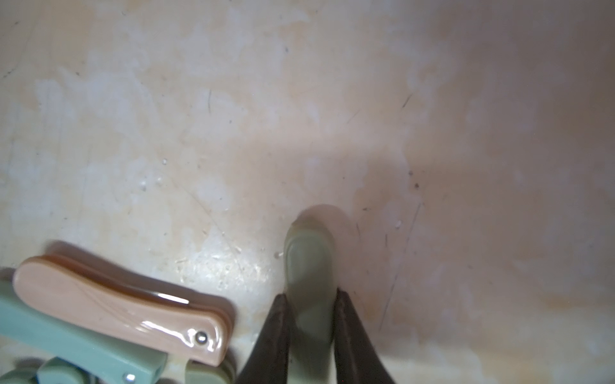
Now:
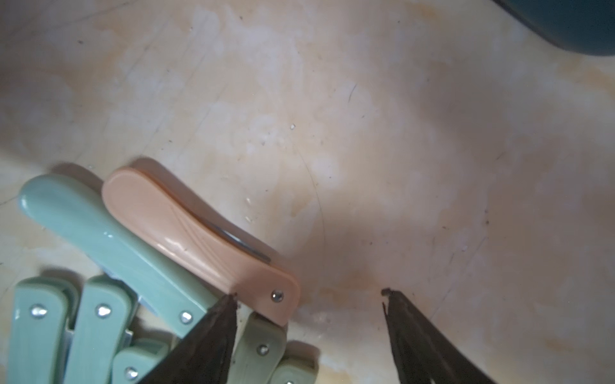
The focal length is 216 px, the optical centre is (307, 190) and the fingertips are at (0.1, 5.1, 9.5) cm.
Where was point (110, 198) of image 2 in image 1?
[22, 291]
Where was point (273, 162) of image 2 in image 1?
[161, 204]
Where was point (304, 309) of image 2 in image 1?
[243, 339]
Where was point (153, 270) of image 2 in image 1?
[84, 344]
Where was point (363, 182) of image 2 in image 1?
[256, 192]
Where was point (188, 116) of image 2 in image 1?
[70, 189]
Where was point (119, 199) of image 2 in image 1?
[29, 290]
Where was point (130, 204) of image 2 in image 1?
[41, 292]
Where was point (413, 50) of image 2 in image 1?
[257, 22]
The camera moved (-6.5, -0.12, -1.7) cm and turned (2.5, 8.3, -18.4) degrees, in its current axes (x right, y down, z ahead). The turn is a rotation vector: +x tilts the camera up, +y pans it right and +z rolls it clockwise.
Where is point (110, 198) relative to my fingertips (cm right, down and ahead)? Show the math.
In image 1: (22, 291)
Lens distortion: small
With the camera's turn undone = (22, 291) rotated by (-2.5, -8.3, 18.4) degrees = (-117, 202)
Disparity in x = -117 - 110 = -227 px
Pixels from centre = -117 - 307 = -424 px
Depth = (focal length * move right - pixels from centre * move ahead) / disparity = (216 * (-6.5) - (-424) * (-1.7)) / (-227) = (-1404 - 720.8) / (-227) = -2124.8 / (-227) = 9.4 cm
Right of the camera = (x - centre x) * depth / focal length = (110 - 307) * 9.4 / 216 = -8.6 cm
Down from the camera = (y - centre y) * depth / focal length = (198 - 190) * 9.4 / 216 = 0.3 cm
From the fingertips = (right, down, depth) - fingertips = (-8.6, 0.3, 9.4) - (0.1, 5.1, 9.5) = (-8.7, -4.8, -0.1) cm
Is that point where the fingertips would close? no
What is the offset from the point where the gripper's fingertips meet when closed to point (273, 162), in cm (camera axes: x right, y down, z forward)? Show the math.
In image 1: (161, 204)
Lens distortion: small
With the camera's turn undone = (161, 204) rotated by (-2.5, -8.3, 18.4) degrees = (113, 158)
Disparity in x = 113 - 273 = -160 px
Pixels from centre = 113 - 307 = -194 px
Depth = (focal length * move right - pixels from centre * move ahead) / disparity = (216 * (-6.5) - (-194) * (-1.7)) / (-160) = (-1404 - 329.8) / (-160) = -1733.8 / (-160) = 10.8 cm
Right of the camera = (x - centre x) * depth / focal length = (273 - 307) * 10.8 / 216 = -1.7 cm
Down from the camera = (y - centre y) * depth / focal length = (162 - 190) * 10.8 / 216 = -1.4 cm
From the fingertips = (right, down, depth) - fingertips = (-1.7, -1.4, 10.8) - (0.1, 5.1, 9.5) = (-1.8, -6.5, 1.3) cm
Is that point where the fingertips would close? no
